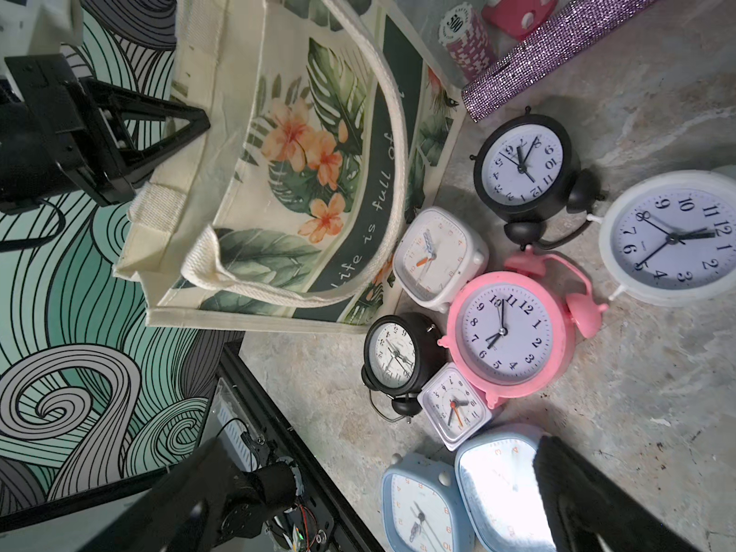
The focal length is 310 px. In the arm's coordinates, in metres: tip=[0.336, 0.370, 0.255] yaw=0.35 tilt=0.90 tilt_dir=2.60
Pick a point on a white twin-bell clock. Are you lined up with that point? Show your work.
White twin-bell clock: pixel (671, 237)
Spot straight below the gripper: (536, 386)
Error right in the image ≈ 0.093 m
Error up in the image ≈ 0.101 m
Image right, in the arm's axes = (cos(yaw), sin(yaw)) = (cos(0.35), sin(0.35)) = (0.939, 0.343)
Image up, in the arm's axes = (-sin(yaw), cos(yaw)) = (-0.343, 0.939)
Move = error right · image right + error up · image up = 0.093 · (0.939, 0.343) + 0.101 · (-0.343, 0.939) = (0.053, 0.127) m
Target = tip + move = (0.336, 0.370) + (0.053, 0.127) = (0.389, 0.497) m
Distance to move = √(0.053² + 0.127²) = 0.138 m
Lined up (within 0.02 m)? 0.138 ≥ 0.02, so no
